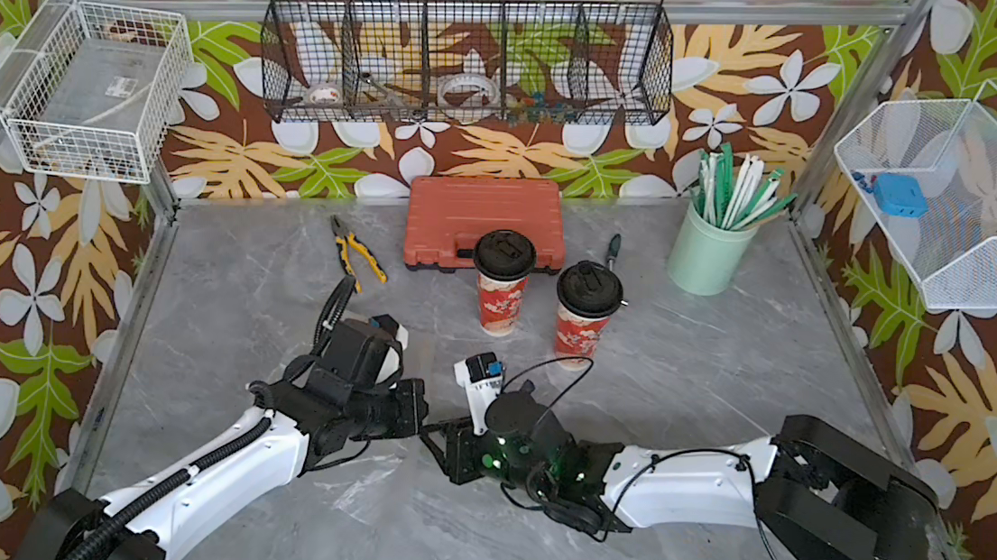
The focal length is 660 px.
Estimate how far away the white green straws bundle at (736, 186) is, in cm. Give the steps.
Endpoints: (693, 186), (779, 186)
Real span ≈ 12.7 cm
Apparent span = 779 - 693 = 86 px
Distance from the camera = focal length × real span / apparent span = 660 × 12.7 / 86 = 97.5 cm
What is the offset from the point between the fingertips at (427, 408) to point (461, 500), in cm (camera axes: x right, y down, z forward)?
4.5, 12.6, 1.6
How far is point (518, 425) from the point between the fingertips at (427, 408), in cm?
23.1
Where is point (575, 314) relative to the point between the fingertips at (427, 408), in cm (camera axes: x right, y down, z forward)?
19.6, -12.4, 0.9
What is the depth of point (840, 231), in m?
1.164
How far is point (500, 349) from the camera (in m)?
1.041
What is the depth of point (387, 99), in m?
0.975
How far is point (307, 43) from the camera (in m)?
0.981
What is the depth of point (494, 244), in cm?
93.2
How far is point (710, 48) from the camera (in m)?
1.018
